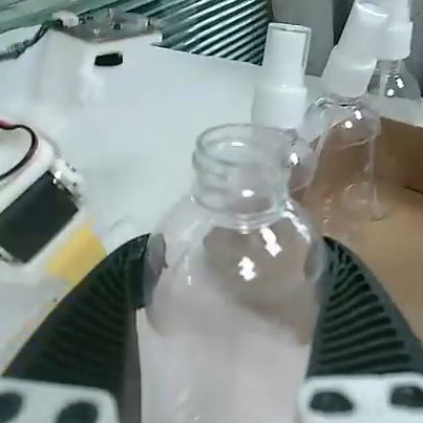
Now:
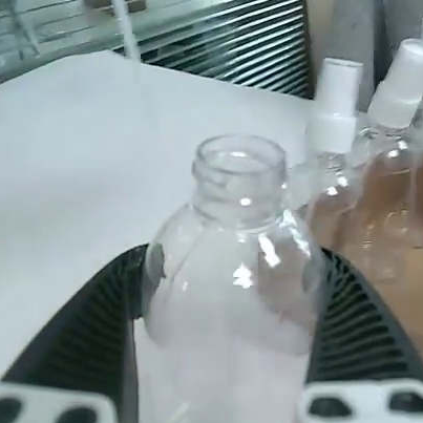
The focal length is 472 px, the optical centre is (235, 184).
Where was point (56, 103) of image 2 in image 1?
[1, 78]
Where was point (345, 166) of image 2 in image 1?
[298, 141]
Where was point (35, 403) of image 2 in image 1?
on the gripper
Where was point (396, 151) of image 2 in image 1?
[351, 122]
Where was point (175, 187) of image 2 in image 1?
[130, 165]
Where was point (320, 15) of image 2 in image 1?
out of view
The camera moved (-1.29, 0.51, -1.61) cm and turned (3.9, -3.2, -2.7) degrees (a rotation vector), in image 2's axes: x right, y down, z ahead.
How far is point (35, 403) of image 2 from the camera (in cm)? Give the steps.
In image 1: it moves with the camera, so can't triangulate
Depth ≈ 7.2 cm
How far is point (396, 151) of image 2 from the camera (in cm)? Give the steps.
In image 1: (351, 122)
Lens distortion: small
Corrected for the turn = (351, 122) rotated by (-3.9, 3.2, 2.7) degrees = (381, 160)
Shift in x = 381 - 396 = -15 px
Pixels from centre = 381 - 235 = 146 px
Depth = (focal length · move right - pixels from centre · move ahead) / shift = (472 · (-1.29) - 146 · (-1.61)) / (-15) = (-608.88 - (-235.06)) / (-15) = -373.82 / (-15) = 24.9 cm
